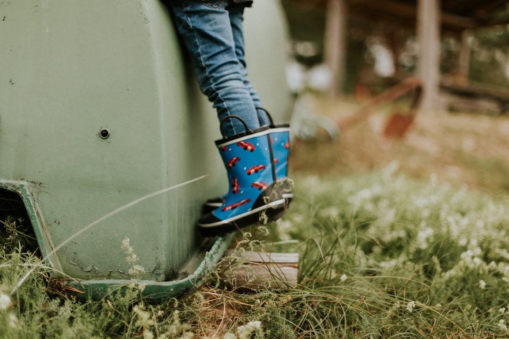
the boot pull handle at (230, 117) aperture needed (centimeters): 5.0
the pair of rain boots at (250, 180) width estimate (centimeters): 17.0
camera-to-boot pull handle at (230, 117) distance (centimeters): 93.4
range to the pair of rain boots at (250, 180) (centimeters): 93.4
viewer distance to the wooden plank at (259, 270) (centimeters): 95.7
